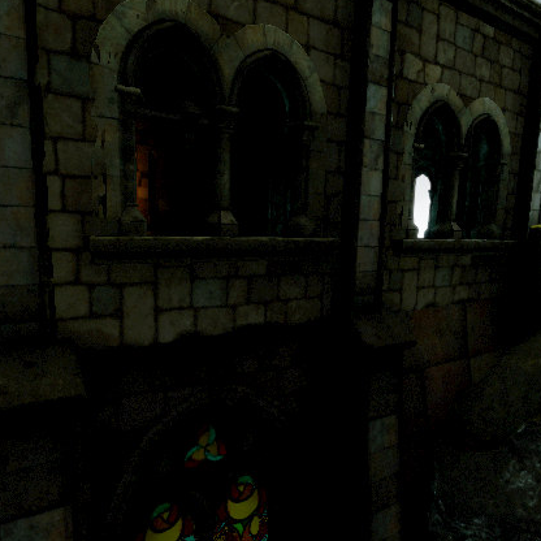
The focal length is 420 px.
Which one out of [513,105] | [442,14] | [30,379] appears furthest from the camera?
[513,105]

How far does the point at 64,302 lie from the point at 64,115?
145 cm

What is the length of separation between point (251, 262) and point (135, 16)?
7.66 ft

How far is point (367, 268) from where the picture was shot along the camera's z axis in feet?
16.7

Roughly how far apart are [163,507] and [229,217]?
808 cm

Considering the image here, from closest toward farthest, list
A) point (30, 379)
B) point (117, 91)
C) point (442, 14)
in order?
point (30, 379)
point (117, 91)
point (442, 14)

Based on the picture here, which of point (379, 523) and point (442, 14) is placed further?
point (442, 14)

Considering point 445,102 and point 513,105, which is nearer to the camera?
point 445,102

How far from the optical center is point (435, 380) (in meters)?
6.14

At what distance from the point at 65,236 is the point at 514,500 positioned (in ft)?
18.0

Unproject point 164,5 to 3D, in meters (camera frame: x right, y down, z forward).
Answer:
(-0.90, -2.20, 3.55)

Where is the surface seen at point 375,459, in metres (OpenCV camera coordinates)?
(1.20, 2.21, 4.84)

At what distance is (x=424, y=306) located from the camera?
20.1 ft

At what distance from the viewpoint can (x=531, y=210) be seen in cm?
724

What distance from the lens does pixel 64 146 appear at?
10.4 feet

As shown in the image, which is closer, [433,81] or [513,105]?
[433,81]

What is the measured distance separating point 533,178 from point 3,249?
7.51 m

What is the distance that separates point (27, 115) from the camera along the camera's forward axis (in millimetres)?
3024

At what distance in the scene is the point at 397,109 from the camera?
5.37m

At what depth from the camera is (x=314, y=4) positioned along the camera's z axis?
447 cm

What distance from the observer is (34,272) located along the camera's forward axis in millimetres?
3115

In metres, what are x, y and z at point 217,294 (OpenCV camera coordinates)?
(-0.54, 0.25, 4.07)

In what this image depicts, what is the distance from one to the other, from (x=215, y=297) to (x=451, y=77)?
4.49 m
